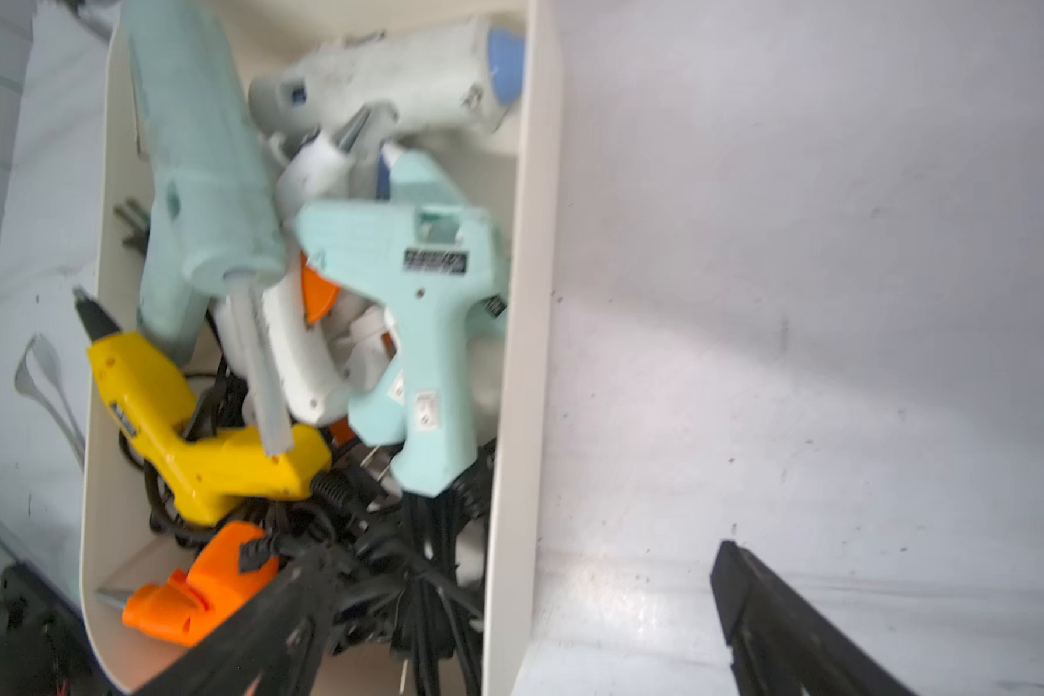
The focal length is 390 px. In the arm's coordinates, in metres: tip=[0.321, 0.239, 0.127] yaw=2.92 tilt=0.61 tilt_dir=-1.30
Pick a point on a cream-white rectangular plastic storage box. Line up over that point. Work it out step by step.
Cream-white rectangular plastic storage box: pixel (128, 548)
Spot straight below the gripper: (601, 465)
Offset right in the picture ≈ -0.279 m
Offset up in the picture ≈ -0.057 m
Picture right, in the arm's axes = (cos(yaw), sin(yaw)) = (cos(2.92), sin(2.92)) = (-0.976, 0.220)
Picture up, in the arm's axes = (-sin(yaw), cos(yaw)) = (-0.220, -0.976)
Move = offset right × picture right + offset up × picture up = -0.279 × (-0.976, 0.220) + (-0.057) × (-0.220, -0.976) = (0.285, -0.006) m
Target = tip + move = (0.321, 0.239) + (0.285, -0.006) = (0.606, 0.233) m
Length of the move = √(0.285² + (-0.006)²) = 0.285 m
Lined up to begin with (within 0.02 m)? 0.285 ≥ 0.02, so no
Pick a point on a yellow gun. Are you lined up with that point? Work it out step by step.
Yellow gun: pixel (217, 470)
Spot straight below the gripper: (601, 465)
Offset right in the picture ≈ -0.188 m
Offset up in the picture ≈ -0.003 m
Picture right, in the arm's axes = (cos(yaw), sin(yaw)) = (cos(2.92), sin(2.92)) = (-0.976, 0.220)
Picture up, in the arm's axes = (-sin(yaw), cos(yaw)) = (-0.220, -0.976)
Move = offset right × picture right + offset up × picture up = -0.188 × (-0.976, 0.220) + (-0.003) × (-0.220, -0.976) = (0.184, -0.038) m
Target = tip + move = (0.321, 0.239) + (0.184, -0.038) = (0.505, 0.201) m
Length of the move = √(0.184² + (-0.038)²) = 0.188 m
Lined up (within 0.02 m)? 0.188 ≥ 0.02, so no
